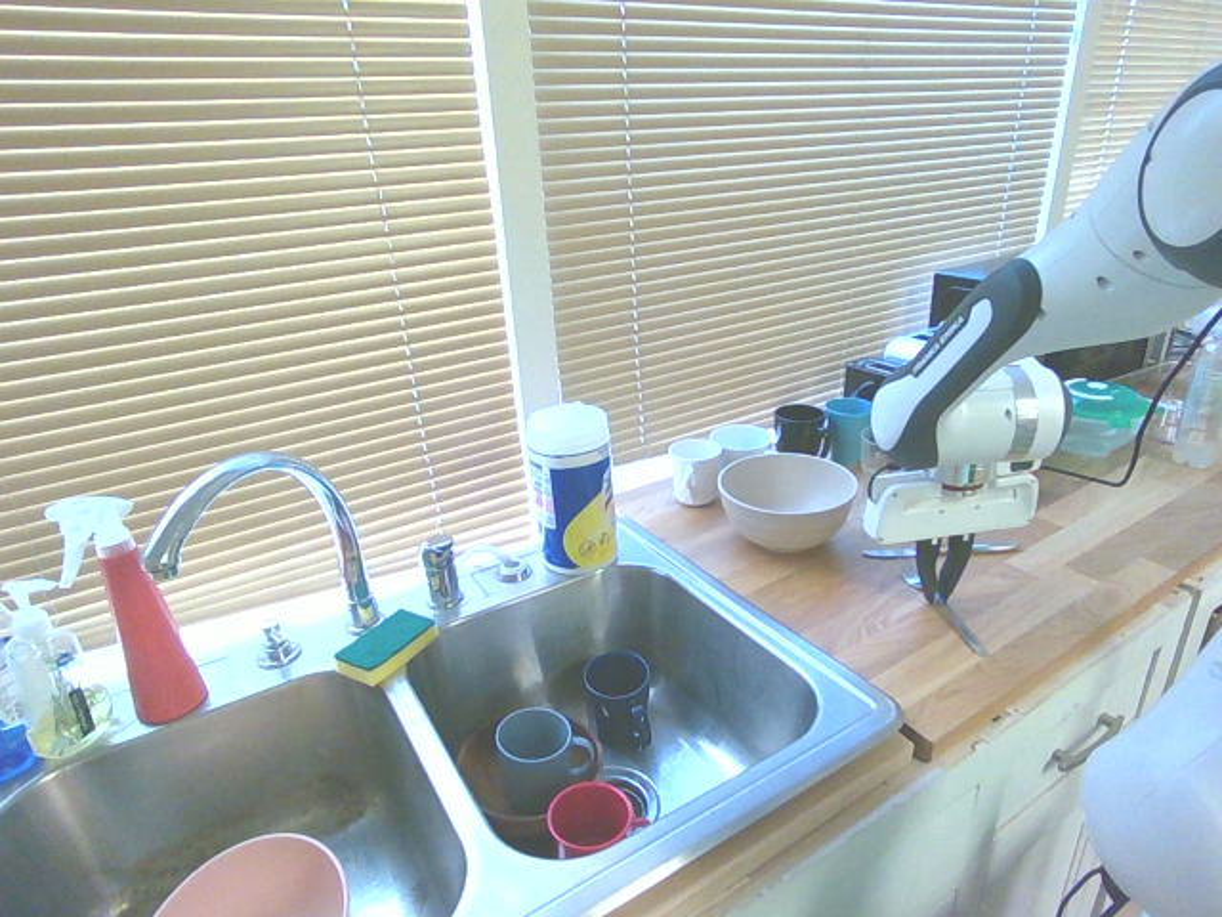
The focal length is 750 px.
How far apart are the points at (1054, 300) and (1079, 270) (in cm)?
2.6
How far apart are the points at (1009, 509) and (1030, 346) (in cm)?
35.8
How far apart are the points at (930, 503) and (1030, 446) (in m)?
0.164
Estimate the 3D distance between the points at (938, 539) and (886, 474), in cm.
11.0
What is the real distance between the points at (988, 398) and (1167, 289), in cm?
21.2
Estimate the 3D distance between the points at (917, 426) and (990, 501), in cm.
24.6
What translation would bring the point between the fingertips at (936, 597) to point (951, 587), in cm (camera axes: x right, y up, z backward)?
1.1, 1.4, 1.6
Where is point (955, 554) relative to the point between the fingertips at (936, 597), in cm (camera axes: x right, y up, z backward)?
0.9, 5.5, 3.2
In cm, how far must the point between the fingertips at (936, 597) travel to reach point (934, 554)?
7.1
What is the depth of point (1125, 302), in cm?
50.9
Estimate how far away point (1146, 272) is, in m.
0.484
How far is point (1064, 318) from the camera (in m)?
0.539
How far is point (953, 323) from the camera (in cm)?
62.0
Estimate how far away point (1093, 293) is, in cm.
51.8
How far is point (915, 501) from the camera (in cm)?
84.5
